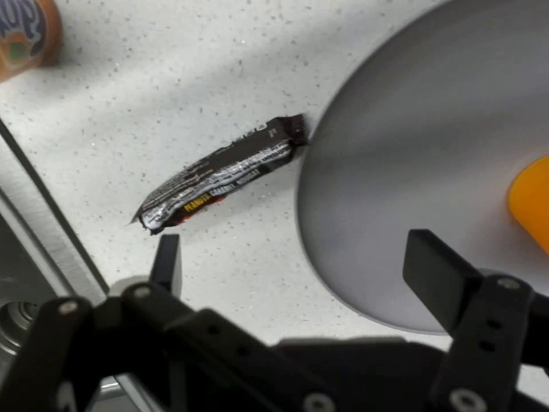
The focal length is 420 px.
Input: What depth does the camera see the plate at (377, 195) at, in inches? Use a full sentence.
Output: The plate at (377, 195) lies at roughly 11.8 in from the camera.
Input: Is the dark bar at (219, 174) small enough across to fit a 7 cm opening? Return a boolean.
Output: True
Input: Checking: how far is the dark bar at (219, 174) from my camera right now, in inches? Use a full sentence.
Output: Seen from the camera, the dark bar at (219, 174) lies at a depth of 10.7 in.
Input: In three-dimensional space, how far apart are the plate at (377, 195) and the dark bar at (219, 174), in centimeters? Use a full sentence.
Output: Measured point to point, the plate at (377, 195) and the dark bar at (219, 174) are 11.8 cm apart.
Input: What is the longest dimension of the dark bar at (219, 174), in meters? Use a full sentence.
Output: The actual length of the dark bar at (219, 174) is close to 0.134 m.
